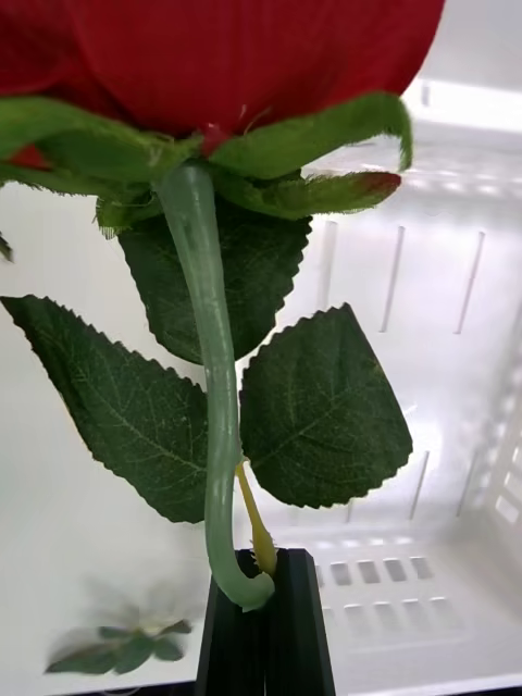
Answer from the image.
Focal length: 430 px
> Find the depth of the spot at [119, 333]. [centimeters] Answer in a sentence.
The spot at [119, 333] is at a depth of 29.2 cm.
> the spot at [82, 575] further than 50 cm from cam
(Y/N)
N
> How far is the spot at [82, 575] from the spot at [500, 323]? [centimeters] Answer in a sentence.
A straight line from the spot at [82, 575] to the spot at [500, 323] would be 40.2 cm long.
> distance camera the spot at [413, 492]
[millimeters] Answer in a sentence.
The spot at [413, 492] sits 373 mm from the camera.
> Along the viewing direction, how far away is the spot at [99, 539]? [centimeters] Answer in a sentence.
The spot at [99, 539] has a depth from the camera of 35.4 cm.
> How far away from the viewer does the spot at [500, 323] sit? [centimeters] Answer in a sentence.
The spot at [500, 323] lies at roughly 32.4 cm from the camera.
